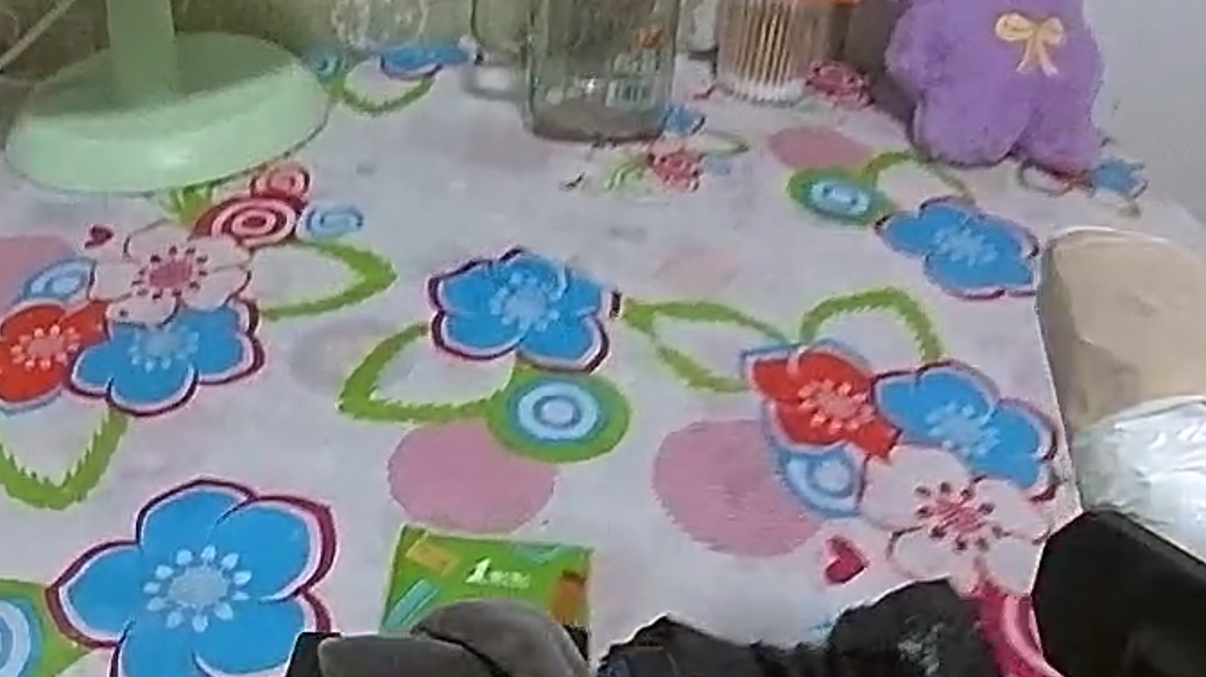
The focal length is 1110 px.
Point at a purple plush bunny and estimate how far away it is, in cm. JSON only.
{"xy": [995, 59], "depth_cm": 52.4}
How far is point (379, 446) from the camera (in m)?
0.37
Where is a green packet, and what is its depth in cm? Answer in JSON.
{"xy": [447, 561], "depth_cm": 29.0}
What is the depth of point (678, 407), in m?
0.38
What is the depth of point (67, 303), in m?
0.43
